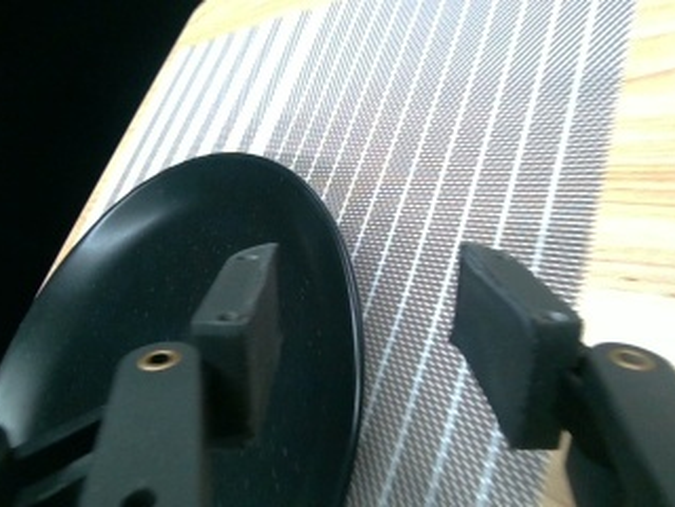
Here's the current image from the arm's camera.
[request] closer one? the point at <633, 398> / the point at <479, 239>
A. the point at <479, 239>
B. the point at <633, 398>
[reply] B
[request] What's the distance from my viewpoint to the point at <313, 265>?
A. 0.08 m
B. 0.16 m
C. 0.04 m
[reply] B
[request] What's the range from the camera to the point at <507, 265>?
A. 0.17 m
B. 0.09 m
[reply] B
[request] Tell me if the point at <311, 260> is nearer to the camera than 0.09 m.
A. No
B. Yes
[reply] A
